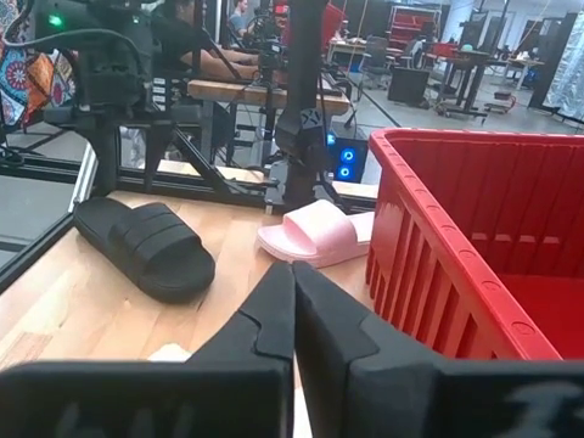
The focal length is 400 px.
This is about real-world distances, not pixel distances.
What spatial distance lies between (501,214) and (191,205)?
49.3cm

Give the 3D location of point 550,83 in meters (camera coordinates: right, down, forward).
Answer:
(3.548, -1.874, 5.686)

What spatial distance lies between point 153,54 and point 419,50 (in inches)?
222.27

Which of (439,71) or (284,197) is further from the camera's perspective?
(439,71)

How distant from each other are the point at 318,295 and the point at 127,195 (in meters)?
0.693

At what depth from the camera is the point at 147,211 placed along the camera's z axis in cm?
52.7

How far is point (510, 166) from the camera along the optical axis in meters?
0.530

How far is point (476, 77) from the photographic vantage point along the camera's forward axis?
17.756 feet

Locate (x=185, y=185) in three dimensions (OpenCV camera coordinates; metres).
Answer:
(-0.207, -0.065, 0.743)

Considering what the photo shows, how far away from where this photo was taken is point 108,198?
0.618 metres

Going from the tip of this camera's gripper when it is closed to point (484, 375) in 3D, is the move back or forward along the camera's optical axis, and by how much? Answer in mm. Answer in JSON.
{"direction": "back", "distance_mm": 74}

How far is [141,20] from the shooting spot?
1.427 feet

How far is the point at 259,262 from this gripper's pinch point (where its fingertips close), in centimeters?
46.5

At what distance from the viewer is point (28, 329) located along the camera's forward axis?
0.390 metres

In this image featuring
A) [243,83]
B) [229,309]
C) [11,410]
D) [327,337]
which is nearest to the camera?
[11,410]

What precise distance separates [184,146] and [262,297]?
25.70 inches

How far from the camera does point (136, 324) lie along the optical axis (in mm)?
423

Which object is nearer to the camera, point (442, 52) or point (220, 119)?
point (220, 119)

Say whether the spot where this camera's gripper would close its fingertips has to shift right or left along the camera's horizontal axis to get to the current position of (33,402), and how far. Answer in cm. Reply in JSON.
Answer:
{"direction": "left", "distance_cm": 2.3}

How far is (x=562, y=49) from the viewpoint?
5.517 metres

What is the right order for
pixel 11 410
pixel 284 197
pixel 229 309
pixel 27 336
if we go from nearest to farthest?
1. pixel 11 410
2. pixel 27 336
3. pixel 229 309
4. pixel 284 197

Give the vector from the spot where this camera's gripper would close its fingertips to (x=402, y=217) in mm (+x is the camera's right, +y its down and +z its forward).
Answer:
(107, -20, 290)

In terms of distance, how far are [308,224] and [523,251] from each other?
1.004 feet

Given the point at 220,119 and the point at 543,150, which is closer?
the point at 543,150

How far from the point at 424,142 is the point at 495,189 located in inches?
4.82

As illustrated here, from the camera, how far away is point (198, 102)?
2.195m

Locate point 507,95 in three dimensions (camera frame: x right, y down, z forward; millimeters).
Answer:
(2953, -1701, 5630)
